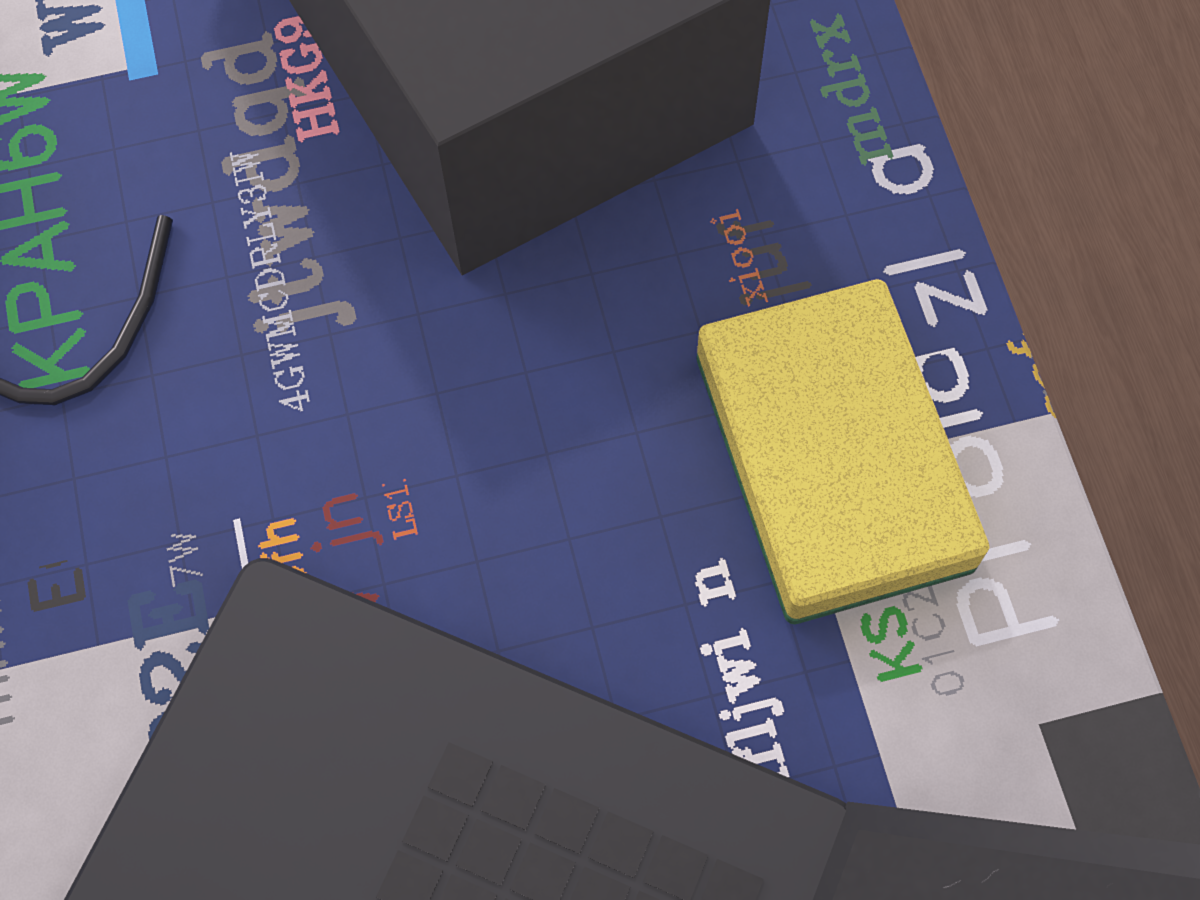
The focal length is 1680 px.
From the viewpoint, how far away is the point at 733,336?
592 mm

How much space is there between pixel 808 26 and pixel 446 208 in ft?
0.594

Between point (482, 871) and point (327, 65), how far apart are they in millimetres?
323

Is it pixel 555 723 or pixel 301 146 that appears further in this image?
pixel 301 146

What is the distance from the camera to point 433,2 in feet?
1.859

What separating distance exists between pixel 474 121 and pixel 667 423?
13.1cm

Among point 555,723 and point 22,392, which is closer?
point 555,723

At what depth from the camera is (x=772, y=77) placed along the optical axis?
66.2cm

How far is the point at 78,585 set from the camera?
1.925 feet

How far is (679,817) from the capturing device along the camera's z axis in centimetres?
54.2

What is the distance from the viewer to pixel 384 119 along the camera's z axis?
24.13 inches

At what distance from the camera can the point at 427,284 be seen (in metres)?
0.629

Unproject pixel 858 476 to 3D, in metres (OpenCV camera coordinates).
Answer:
(0.088, 0.009, 0.572)

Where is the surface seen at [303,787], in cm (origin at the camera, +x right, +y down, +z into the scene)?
(-9.7, 11.0, 54.7)

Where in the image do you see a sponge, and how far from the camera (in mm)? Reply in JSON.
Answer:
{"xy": [839, 451], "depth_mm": 576}

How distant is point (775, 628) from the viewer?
0.578 metres

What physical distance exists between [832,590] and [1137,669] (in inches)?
4.34

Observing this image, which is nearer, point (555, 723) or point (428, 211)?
point (555, 723)
